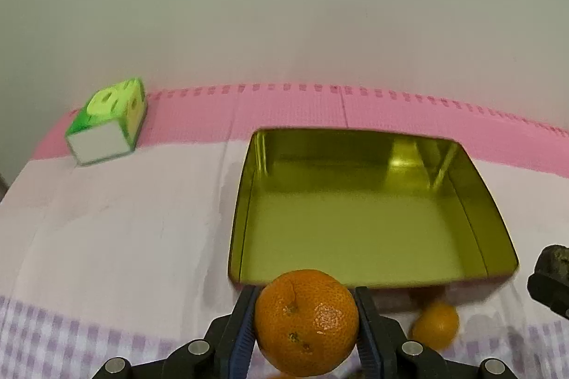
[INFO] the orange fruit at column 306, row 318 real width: 4 cm
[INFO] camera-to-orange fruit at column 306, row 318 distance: 9 cm
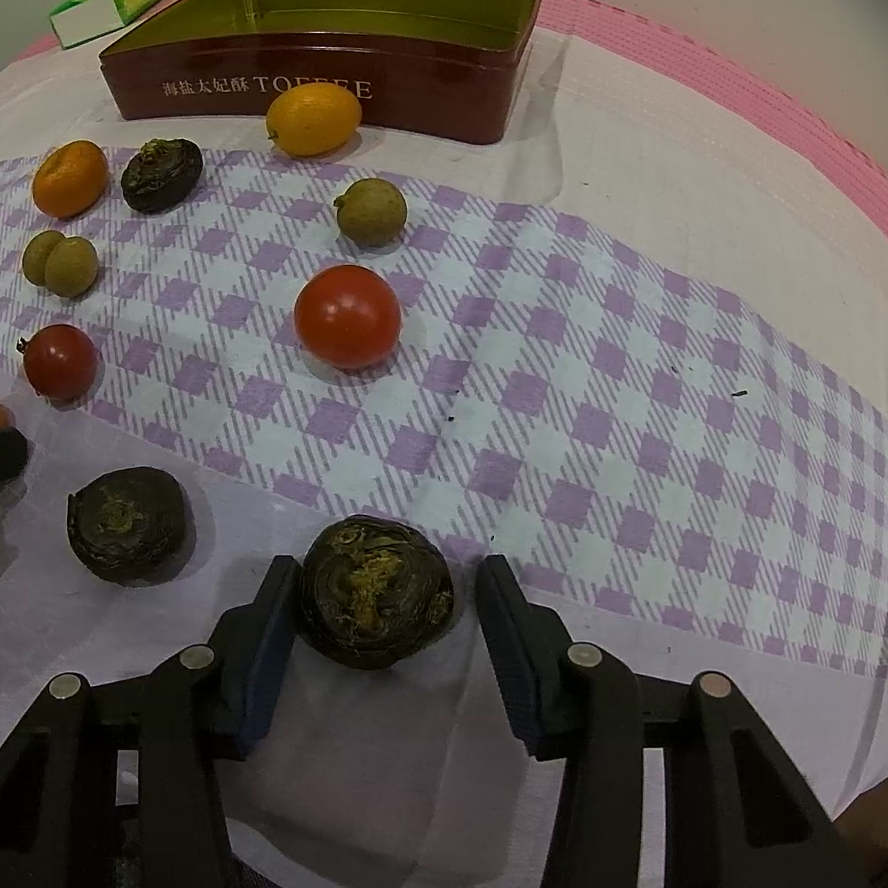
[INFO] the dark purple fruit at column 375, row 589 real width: 4 cm
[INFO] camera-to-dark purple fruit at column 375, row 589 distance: 10 cm
